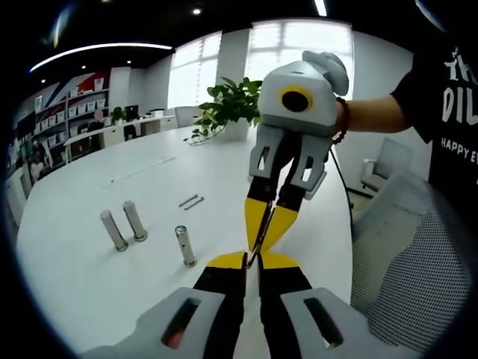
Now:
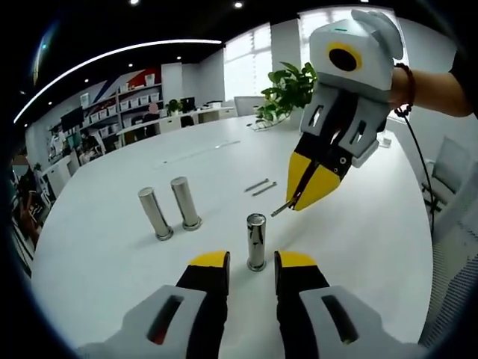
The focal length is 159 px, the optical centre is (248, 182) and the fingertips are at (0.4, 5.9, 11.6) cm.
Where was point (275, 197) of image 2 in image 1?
[202, 212]
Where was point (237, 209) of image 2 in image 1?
[173, 221]
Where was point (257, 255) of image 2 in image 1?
[188, 254]
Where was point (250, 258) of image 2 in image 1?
[183, 257]
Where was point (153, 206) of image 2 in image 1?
[112, 225]
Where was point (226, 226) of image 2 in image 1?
[166, 236]
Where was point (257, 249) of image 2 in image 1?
[186, 249]
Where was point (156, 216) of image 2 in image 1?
[115, 233]
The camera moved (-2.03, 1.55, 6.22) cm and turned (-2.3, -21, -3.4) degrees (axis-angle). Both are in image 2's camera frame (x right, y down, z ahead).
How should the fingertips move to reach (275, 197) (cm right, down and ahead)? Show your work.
Match in image 1: (202, 212)
Lens distortion: too large to triangulate
Depth by eye: about 23.9 cm
Right of the camera: about 4.1 cm
Down from the camera: about 2.4 cm
Offset = (right, down, depth) - fingertips = (4.1, 2.4, 23.9) - (0.4, 5.9, 11.6) = (3.7, -3.5, 12.3) cm
Would closing now pinch that exact spot? no
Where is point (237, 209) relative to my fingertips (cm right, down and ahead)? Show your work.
Match in image 1: (173, 221)
Lens distortion: small
Without the rotation = (173, 221) rotated by (2.3, 21, 3.4) degrees = (235, 208)
Disparity in x = 235 - 237 = -2 px, too small to triangulate
Depth by eye: about 21.9 cm
Right of the camera = (x - centre x) * depth / focal length = (237 - 248) * 21.9 / 159 = -1.5 cm
Down from the camera = (y - centre y) * depth / focal length = (209 - 182) * 21.9 / 159 = 3.7 cm
Offset = (right, down, depth) - fingertips = (-1.5, 3.7, 21.9) - (0.4, 5.9, 11.6) = (-1.9, -2.2, 10.3) cm
Would closing now pinch that exact spot? no
